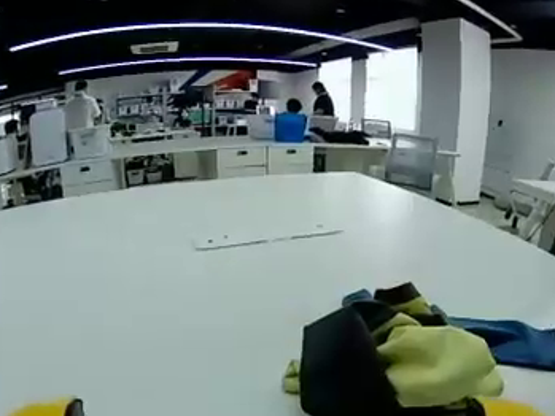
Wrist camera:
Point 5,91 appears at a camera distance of 476 cm.
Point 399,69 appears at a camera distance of 552 cm.
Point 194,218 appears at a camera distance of 74 cm.
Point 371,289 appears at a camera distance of 44 cm.
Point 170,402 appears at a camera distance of 24 cm.
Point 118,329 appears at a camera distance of 34 cm.
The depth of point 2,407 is 19 cm.
